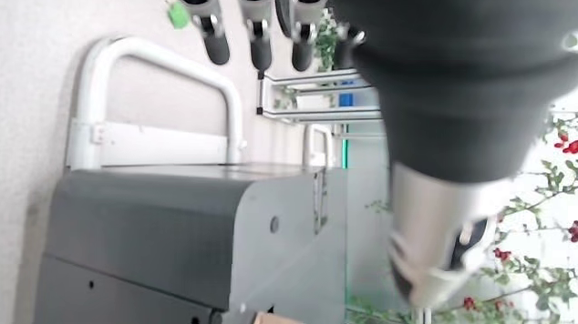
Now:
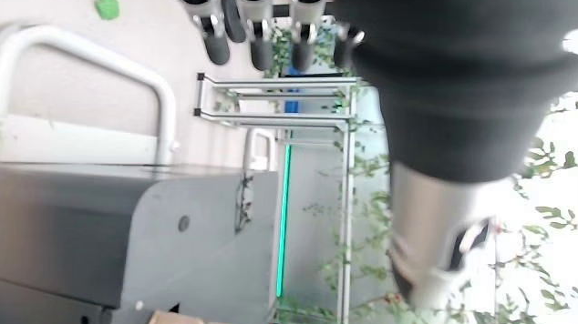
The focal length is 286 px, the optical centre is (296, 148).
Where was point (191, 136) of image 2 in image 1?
[255, 134]
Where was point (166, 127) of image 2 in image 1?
[234, 127]
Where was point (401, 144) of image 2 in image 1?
on the gripper
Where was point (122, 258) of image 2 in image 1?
[228, 260]
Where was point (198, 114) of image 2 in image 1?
[260, 112]
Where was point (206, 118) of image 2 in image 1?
[268, 116]
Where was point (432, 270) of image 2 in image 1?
on the gripper
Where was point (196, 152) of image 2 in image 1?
[260, 150]
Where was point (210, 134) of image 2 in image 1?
[271, 131]
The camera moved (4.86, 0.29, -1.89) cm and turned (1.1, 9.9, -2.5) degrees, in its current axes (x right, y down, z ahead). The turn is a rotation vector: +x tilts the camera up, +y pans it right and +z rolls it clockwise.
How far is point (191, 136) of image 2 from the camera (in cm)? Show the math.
In image 1: (255, 134)
Lens distortion: small
Without the rotation = (255, 134) rotated by (-1.1, -9.9, 2.5) degrees = (203, 136)
Parallax in x = 203 - 191 = 12 px
Pixels from centre = 203 - 296 = -93 px
Depth = (focal length × move right - pixels from centre × move ahead) / parallax = (286 × 4.86 - (-93) × (-1.89)) / 12 = (1389.96 - 175.77) / 12 = 1214.19 / 12 = 101.2 cm
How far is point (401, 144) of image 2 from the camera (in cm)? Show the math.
In image 1: it moves with the camera, so can't triangulate
Depth by eye ≈ 7.8 cm
